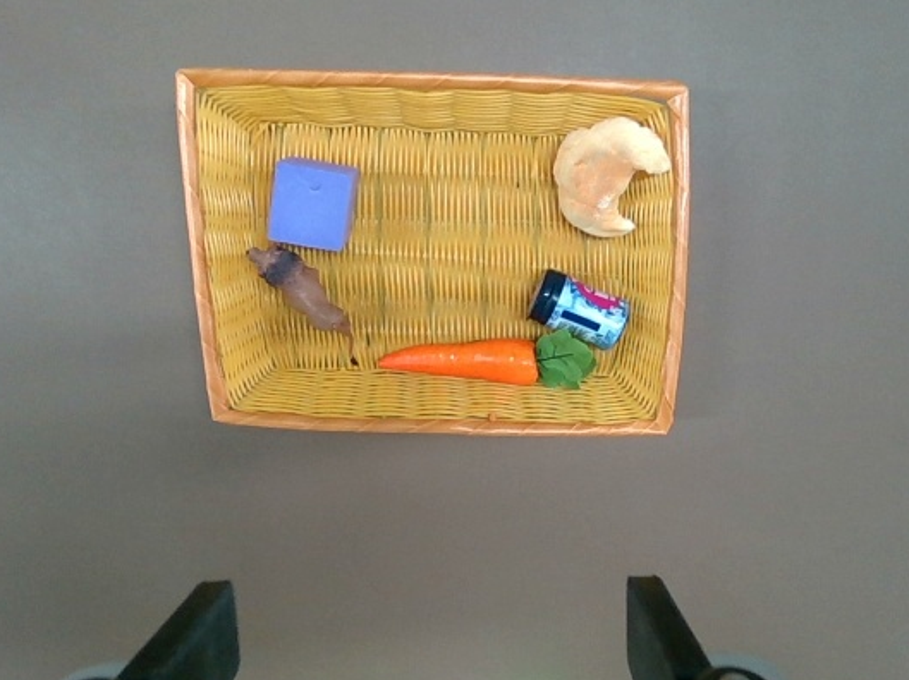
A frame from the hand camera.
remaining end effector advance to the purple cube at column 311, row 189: 37.4 cm
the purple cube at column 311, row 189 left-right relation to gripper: Left
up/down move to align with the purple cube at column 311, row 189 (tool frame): 14.0 cm up
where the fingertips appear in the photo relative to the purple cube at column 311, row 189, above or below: Below
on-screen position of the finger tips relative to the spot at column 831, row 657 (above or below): Above
